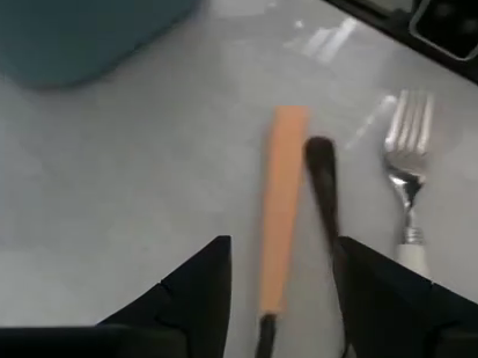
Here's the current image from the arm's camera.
Which is closest to the gripper fingers — the black fork near <322, 190> or the white-handled fork near <407, 179>? the black fork
After a 63 mm push forward along its pointing axis, is the end effector still shy of the orange-handled fork near <279, 212>? (Y/N) Y
